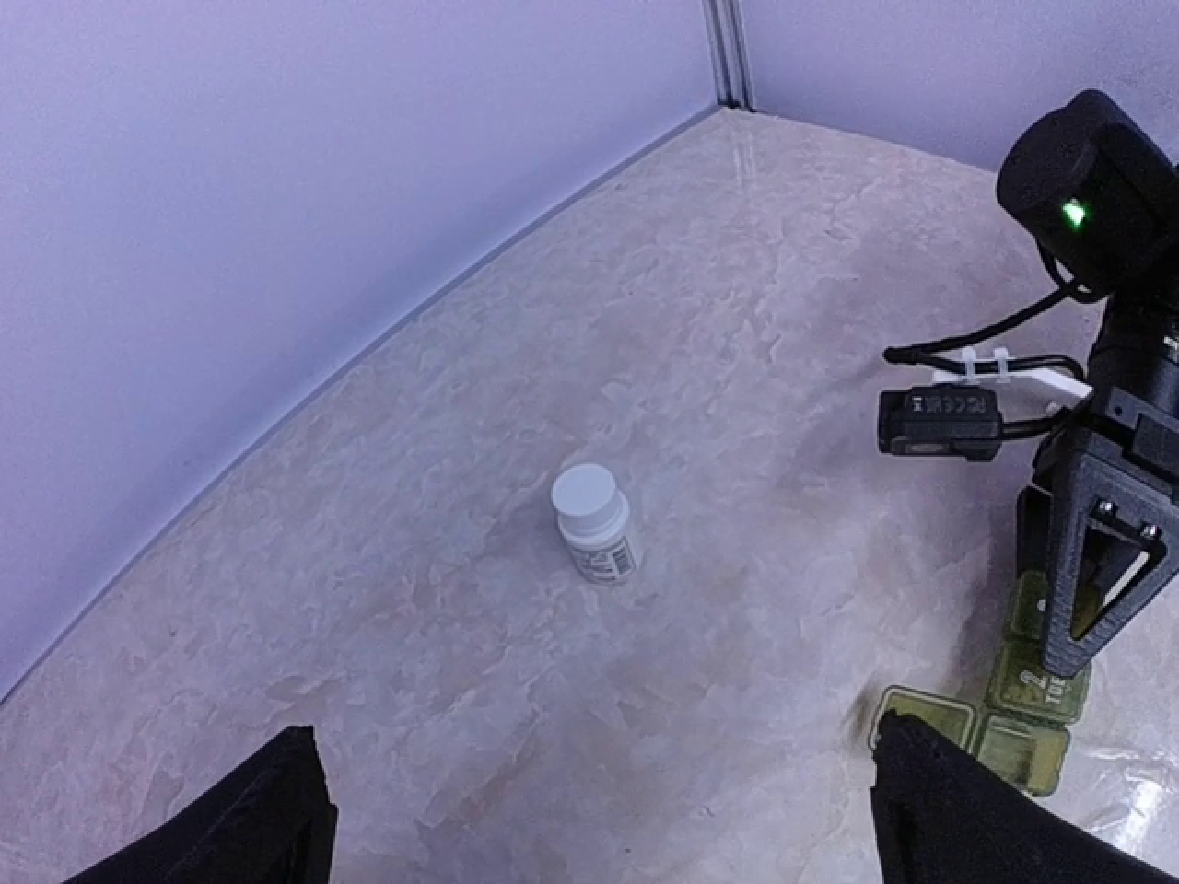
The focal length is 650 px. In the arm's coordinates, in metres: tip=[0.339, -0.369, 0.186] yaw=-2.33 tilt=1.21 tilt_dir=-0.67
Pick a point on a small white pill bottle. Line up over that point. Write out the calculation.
Small white pill bottle: pixel (592, 507)
Going straight down, the gripper lands at: (698, 862)
Offset right in the image: about -0.027 m
Offset up in the image: about 0.139 m
Image right, in the arm's axes = (cos(yaw), sin(yaw)) = (cos(-2.33), sin(-2.33)) = (-0.688, -0.725)
Image up, in the arm's axes = (-sin(yaw), cos(yaw)) = (0.725, -0.688)
Move = offset right * image right + offset up * image up = -0.027 * (-0.688, -0.725) + 0.139 * (0.725, -0.688) = (0.119, -0.076) m
Target = tip + move = (0.339, -0.369) + (0.119, -0.076) = (0.458, -0.445) m
Distance to move = sqrt(0.119^2 + (-0.076)^2) = 0.141 m
Lined up before the move (within 0.02 m)? 0.141 >= 0.02, so no
